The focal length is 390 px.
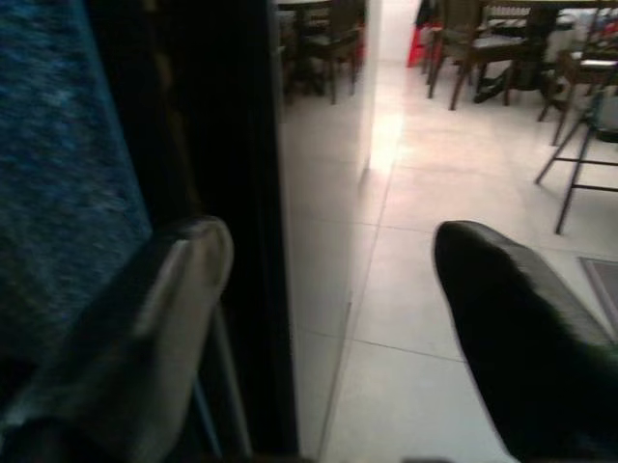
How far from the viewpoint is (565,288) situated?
0.066 metres

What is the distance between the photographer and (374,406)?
2.853 ft

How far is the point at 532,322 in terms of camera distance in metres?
0.064

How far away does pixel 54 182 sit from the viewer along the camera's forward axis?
216 mm

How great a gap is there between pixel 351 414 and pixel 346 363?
128mm

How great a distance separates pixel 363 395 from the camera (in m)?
0.892

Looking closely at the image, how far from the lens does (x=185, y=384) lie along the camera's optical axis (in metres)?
0.065

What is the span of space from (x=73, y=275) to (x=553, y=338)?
0.278m

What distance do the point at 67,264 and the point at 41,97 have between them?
113mm

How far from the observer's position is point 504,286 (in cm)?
7.1

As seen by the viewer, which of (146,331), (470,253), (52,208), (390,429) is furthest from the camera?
(390,429)

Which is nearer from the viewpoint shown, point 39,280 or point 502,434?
point 502,434

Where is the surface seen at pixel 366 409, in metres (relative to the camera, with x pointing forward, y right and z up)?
(0.864, 0.127, -0.401)

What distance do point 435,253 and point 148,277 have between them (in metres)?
0.072

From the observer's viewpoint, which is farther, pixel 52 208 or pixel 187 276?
pixel 52 208

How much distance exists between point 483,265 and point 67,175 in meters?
0.217

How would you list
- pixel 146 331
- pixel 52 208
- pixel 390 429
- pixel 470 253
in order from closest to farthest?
1. pixel 146 331
2. pixel 470 253
3. pixel 52 208
4. pixel 390 429

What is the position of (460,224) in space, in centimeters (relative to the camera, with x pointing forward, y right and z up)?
(9.7, 3.7, 0.1)

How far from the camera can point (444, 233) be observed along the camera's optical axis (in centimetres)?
10.0

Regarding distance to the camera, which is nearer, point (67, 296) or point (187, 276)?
point (187, 276)

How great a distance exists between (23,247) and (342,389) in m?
0.795

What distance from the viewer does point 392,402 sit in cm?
87.5

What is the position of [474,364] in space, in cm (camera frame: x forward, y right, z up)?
(7.9, 3.3, -2.7)
